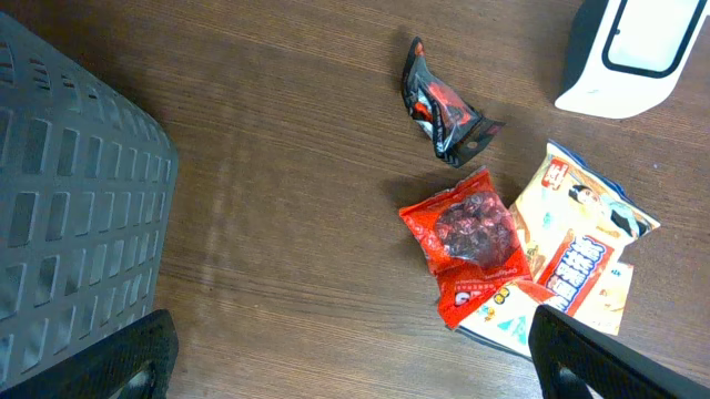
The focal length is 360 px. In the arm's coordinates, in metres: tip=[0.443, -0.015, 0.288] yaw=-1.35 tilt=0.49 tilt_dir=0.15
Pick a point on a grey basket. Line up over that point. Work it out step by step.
Grey basket: pixel (90, 155)
Where the gripper would land: (345, 239)
Error right in the picture: about -0.158 m
Error up in the picture: about 0.063 m
Picture right, in the arm's axes = (cos(yaw), sin(yaw)) = (cos(-1.35), sin(-1.35)) = (0.219, -0.976)
Picture up, in the arm's axes = (-sin(yaw), cos(yaw)) = (0.976, 0.219)
Move = error right * picture right + error up * picture up = -0.158 * (0.219, -0.976) + 0.063 * (0.976, 0.219) = (0.027, 0.168) m
Target = tip + move = (0.443, -0.015) + (0.027, 0.168) = (0.470, 0.153) m
Distance to move = sqrt(0.027^2 + 0.168^2) = 0.170 m
Lined up to begin with (within 0.02 m)? 0.170 >= 0.02, so no
